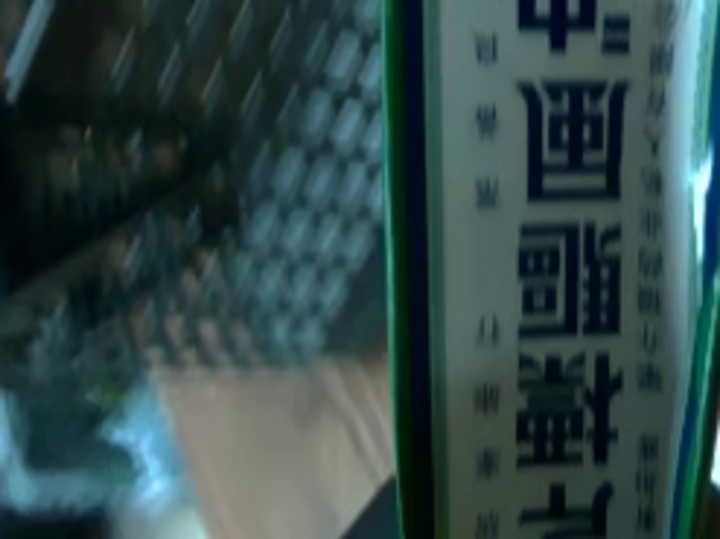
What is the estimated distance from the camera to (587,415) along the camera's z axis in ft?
0.241

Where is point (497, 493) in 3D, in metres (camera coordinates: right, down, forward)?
(0.011, 0.018, 0.076)

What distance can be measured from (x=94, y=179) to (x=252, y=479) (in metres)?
0.475

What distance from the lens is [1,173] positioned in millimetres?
297

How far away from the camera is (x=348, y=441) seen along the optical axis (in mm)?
659

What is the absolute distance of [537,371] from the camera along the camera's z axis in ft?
0.239

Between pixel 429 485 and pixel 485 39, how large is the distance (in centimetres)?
3.5

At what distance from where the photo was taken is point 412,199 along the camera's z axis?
0.070 m

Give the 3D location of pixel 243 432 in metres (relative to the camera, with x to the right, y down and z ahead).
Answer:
(-0.084, 0.124, 0.783)

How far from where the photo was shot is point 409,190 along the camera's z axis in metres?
0.070

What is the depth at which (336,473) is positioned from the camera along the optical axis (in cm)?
66.2

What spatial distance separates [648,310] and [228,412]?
75.5cm

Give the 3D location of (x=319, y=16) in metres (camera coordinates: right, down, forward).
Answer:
(-0.020, -0.135, 0.508)

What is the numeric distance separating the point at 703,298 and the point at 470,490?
0.93 inches

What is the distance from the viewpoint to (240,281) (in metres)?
0.580

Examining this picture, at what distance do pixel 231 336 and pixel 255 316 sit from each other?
19 mm

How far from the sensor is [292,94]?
0.527 m
